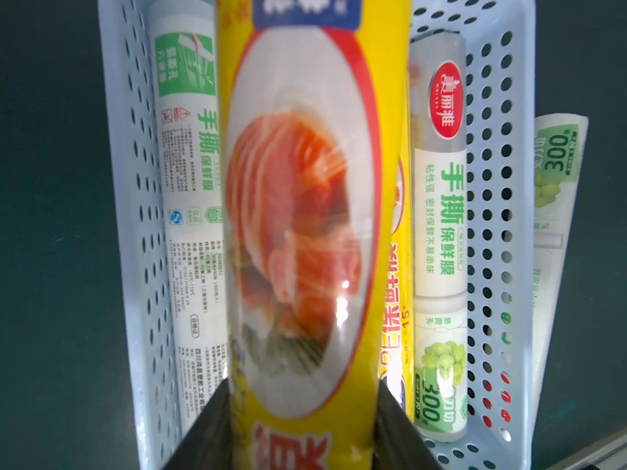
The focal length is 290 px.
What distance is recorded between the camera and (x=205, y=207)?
164 millimetres

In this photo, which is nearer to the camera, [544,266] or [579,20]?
[544,266]

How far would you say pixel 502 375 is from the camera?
0.230 m

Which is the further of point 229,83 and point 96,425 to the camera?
point 96,425

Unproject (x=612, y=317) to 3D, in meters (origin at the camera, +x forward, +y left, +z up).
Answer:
(0.385, -0.385, -0.100)

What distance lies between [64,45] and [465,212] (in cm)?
30.1

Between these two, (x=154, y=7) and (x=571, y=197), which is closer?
(x=154, y=7)

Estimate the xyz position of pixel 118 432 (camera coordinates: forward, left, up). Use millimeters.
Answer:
(203, 142, -134)

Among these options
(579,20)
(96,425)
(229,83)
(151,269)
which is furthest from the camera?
(579,20)

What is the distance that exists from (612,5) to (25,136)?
593 millimetres

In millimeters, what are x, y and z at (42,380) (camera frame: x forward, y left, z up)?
(186, 182, -92)

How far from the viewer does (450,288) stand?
0.746 feet

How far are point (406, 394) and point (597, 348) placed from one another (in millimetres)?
326

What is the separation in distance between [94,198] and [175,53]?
4.20 inches

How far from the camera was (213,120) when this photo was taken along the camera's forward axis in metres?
0.165

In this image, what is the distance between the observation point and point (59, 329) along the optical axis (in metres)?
0.187

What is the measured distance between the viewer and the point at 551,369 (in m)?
0.353

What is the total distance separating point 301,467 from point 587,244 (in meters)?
0.449

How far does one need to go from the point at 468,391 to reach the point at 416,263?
0.129 meters

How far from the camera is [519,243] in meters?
0.209

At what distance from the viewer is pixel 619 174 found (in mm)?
371

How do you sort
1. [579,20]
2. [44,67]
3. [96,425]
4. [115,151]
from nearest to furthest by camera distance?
[115,151] → [44,67] → [96,425] → [579,20]

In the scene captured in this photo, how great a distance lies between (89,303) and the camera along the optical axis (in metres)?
0.192
